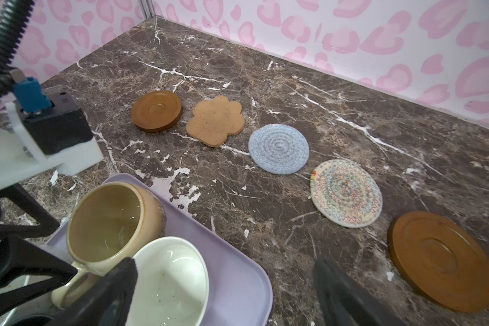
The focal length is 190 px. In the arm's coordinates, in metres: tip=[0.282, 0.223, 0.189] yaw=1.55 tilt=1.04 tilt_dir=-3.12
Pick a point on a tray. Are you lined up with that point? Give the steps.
Tray: pixel (240, 290)
Spot straight below the gripper: (230, 279)
Gap right in the picture: about 0.012 m
Gap up in the picture: about -0.013 m
Picture right, in the arm's axes = (cos(yaw), sin(yaw)) = (cos(1.55), sin(1.55)) = (0.021, 1.000)
Picture up, in the arm's axes = (-sin(yaw), cos(yaw)) = (-1.000, 0.021)
Move = gap right * picture right + gap up * picture up = 0.012 * (0.021, 1.000) + (-0.013) * (-1.000, 0.021) = (0.013, 0.012) m
Target = tip + move = (0.282, 0.223) + (0.013, 0.012) = (0.295, 0.235) m
Length of the move = sqrt(0.013^2 + 0.012^2) = 0.018 m
Lined up (within 0.02 m)? 0.018 < 0.02, so yes
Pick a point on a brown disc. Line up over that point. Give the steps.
Brown disc: pixel (156, 111)
Spot straight below the gripper: (230, 279)
Gap right in the picture: about -0.154 m
Gap up in the picture: about 0.294 m
Picture right, in the arm's axes = (cos(yaw), sin(yaw)) = (cos(1.55), sin(1.55)) = (0.021, 1.000)
Picture up, in the arm's axes = (-sin(yaw), cos(yaw)) = (-1.000, 0.021)
Move = gap right * picture right + gap up * picture up = -0.154 * (0.021, 1.000) + 0.294 * (-1.000, 0.021) = (-0.297, -0.148) m
Target = tip + move = (0.282, 0.223) + (-0.297, -0.148) = (-0.015, 0.075) m
Length of the move = sqrt((-0.297)^2 + (-0.148)^2) = 0.332 m
Lined up already (within 0.02 m)? 0.332 >= 0.02, so no
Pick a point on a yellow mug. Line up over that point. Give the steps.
Yellow mug: pixel (118, 220)
Spot straight below the gripper: (230, 279)
Gap right in the picture: about -0.156 m
Gap up in the picture: about 0.067 m
Picture right, in the arm's axes = (cos(yaw), sin(yaw)) = (cos(1.55), sin(1.55)) = (0.021, 1.000)
Picture up, in the arm's axes = (-sin(yaw), cos(yaw)) = (-1.000, 0.021)
Move = gap right * picture right + gap up * picture up = -0.156 * (0.021, 1.000) + 0.067 * (-1.000, 0.021) = (-0.070, -0.155) m
Target = tip + move = (0.282, 0.223) + (-0.070, -0.155) = (0.212, 0.068) m
Length of the move = sqrt((-0.070)^2 + (-0.155)^2) = 0.170 m
Lined up already (within 0.02 m)? 0.170 >= 0.02, so no
